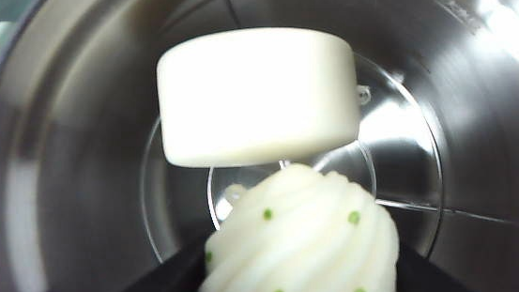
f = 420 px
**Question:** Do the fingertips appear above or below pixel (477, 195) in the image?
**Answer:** below

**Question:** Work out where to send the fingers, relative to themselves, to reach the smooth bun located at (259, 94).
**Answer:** 1.0 centimetres to the left; 4.5 centimetres up; 0.3 centimetres forward

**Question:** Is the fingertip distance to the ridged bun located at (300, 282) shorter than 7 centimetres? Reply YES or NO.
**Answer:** YES

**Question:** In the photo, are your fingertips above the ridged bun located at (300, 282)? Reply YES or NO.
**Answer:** YES

